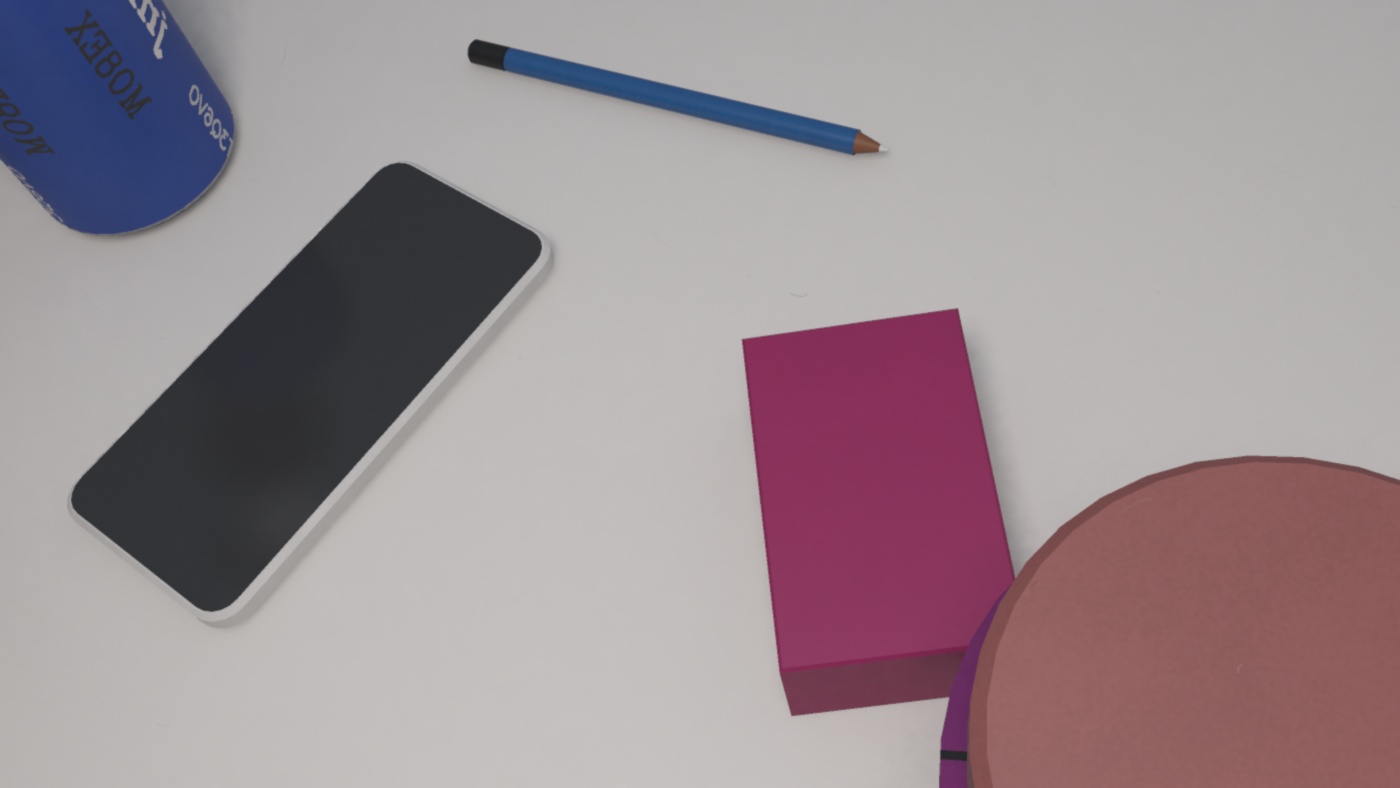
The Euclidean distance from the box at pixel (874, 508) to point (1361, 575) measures 151 mm.
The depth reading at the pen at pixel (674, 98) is 420 mm.
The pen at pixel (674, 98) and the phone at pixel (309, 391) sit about 140 mm from each other.
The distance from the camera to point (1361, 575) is 169 mm.
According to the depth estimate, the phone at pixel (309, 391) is 383 mm from the camera.
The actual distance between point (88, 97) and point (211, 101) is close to 49 mm.
